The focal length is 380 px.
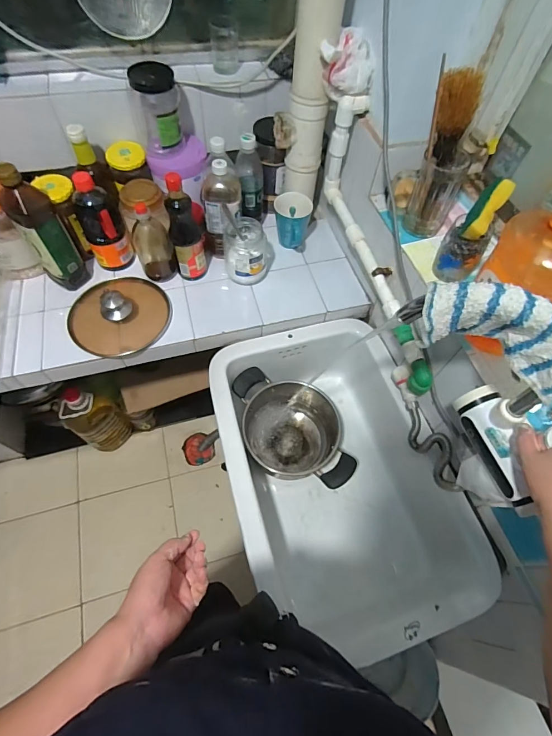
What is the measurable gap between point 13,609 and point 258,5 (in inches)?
66.12

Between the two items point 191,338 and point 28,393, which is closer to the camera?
point 191,338

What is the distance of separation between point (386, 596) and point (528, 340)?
60.0cm

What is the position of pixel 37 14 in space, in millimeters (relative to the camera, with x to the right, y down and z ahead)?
(-448, -666, 687)

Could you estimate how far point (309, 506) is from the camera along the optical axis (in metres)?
0.838

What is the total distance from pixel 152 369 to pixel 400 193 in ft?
2.579

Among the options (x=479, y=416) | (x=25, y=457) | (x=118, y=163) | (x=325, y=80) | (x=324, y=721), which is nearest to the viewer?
(x=324, y=721)

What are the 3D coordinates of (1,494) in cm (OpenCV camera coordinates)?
(-90.0, 41.4, 125.3)

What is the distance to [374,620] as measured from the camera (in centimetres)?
72.0

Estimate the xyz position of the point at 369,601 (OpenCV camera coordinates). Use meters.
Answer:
(0.182, 0.450, 0.738)

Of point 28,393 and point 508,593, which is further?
point 28,393

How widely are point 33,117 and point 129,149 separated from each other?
17.7 centimetres

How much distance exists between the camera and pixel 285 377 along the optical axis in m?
1.006

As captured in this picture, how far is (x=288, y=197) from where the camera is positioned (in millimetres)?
851

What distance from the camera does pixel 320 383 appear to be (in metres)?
1.012

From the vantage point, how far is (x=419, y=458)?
0.745m

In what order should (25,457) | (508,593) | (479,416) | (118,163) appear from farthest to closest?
(25,457)
(118,163)
(508,593)
(479,416)

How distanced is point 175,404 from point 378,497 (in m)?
0.861

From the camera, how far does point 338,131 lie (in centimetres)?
73.2

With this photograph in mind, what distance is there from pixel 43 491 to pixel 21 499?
0.205 feet

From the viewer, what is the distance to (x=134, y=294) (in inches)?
33.45

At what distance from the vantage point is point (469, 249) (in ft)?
1.931

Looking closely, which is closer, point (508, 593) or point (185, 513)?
point (508, 593)
